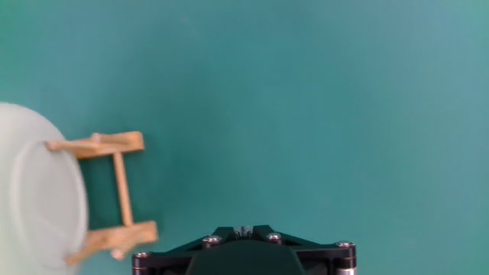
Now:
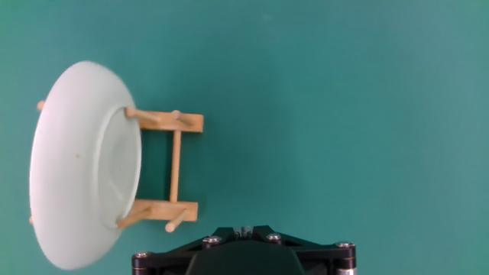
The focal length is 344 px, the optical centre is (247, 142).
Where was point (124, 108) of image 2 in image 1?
[43, 143]
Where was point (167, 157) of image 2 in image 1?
[114, 182]
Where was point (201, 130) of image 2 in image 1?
[141, 147]
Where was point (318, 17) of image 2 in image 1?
[234, 11]
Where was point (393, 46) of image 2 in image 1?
[314, 25]
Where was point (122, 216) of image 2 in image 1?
[72, 252]
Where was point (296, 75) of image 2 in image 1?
[226, 72]
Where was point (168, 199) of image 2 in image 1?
[123, 224]
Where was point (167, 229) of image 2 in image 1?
[115, 255]
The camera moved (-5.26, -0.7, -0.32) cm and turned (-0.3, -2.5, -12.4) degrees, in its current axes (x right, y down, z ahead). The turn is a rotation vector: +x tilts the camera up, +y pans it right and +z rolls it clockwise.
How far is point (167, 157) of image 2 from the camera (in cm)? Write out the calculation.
Same point in image 1: (114, 182)
Lens distortion: small
Without the rotation = (114, 182) rotated by (0.3, 2.5, 12.4) degrees = (126, 152)
Shift in x = 126 − 167 = -41 px
Pixels from centre = 126 − 247 = -121 px
Depth = (focal length × move right − pixels from centre × move ahead) ÷ shift = (344 × (-5.26) − (-121) × (-0.32)) ÷ (-41) = (-1809.44 − 38.72) ÷ (-41) = -1848.16 ÷ (-41) = 45.1 cm
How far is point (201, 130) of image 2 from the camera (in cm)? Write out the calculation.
Same point in image 1: (141, 147)
Lens distortion: small
Without the rotation = (141, 147) rotated by (0.3, 2.5, 12.4) degrees = (159, 124)
Shift in x = 159 − 201 = -42 px
Pixels from centre = 159 − 247 = -88 px
Depth = (focal length × move right − pixels from centre × move ahead) ÷ shift = (344 × (-5.26) − (-88) × (-0.32)) ÷ (-42) = (-1809.44 − 28.16) ÷ (-42) = -1837.6 ÷ (-42) = 43.8 cm
